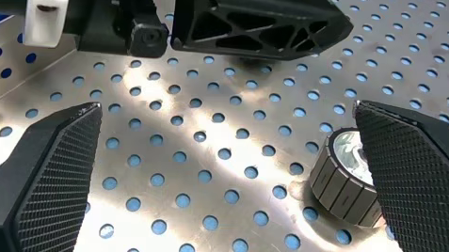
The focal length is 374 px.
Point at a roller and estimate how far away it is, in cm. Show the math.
Location: (342, 170)
Edge pixels: (328, 138), (354, 225)
Span in pixels = sqrt((354 - 328)^2 + (225 - 138)^2) = 91 px
Real span: about 4.1 cm
Depth = focal length * real span / span in pixels = 374 * 4.1 / 91 = 16.9 cm
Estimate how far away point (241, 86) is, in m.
0.232
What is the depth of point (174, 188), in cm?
18.5
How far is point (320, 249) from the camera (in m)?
0.166
